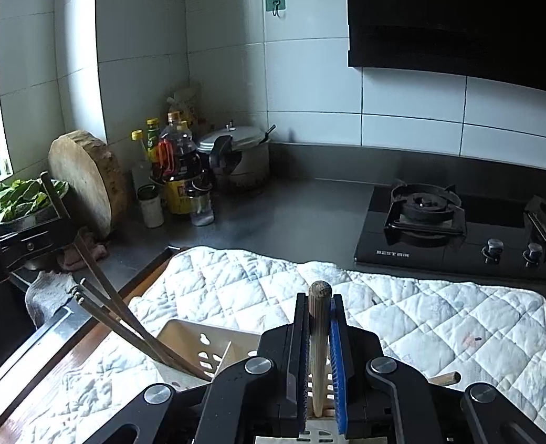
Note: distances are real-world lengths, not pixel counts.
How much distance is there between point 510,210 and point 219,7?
1.19 m

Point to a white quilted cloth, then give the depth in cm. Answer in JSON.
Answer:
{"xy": [419, 326], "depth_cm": 44.1}

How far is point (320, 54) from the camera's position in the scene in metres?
0.92

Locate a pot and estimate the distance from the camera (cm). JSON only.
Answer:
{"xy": [237, 155], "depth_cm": 92.0}

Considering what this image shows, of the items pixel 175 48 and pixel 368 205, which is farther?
pixel 175 48

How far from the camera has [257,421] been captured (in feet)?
0.23

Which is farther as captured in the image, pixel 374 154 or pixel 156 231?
pixel 374 154

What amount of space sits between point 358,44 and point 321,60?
157mm

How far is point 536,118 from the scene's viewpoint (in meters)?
0.72

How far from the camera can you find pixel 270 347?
9.7 centimetres

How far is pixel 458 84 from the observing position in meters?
0.79

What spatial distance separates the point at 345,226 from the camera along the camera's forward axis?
31.19 inches

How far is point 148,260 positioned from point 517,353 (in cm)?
75.4

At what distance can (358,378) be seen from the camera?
8.1 cm

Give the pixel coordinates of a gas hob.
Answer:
(489, 234)

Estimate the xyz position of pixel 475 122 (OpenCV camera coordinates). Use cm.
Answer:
(61.5, -31.3, 81.9)

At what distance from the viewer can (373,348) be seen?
0.09m

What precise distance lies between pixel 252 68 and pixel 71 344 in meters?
0.97

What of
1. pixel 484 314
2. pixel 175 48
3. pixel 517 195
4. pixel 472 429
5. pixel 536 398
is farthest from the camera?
pixel 175 48

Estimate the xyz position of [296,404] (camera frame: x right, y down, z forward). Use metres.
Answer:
(0.005, 0.046, 0.073)
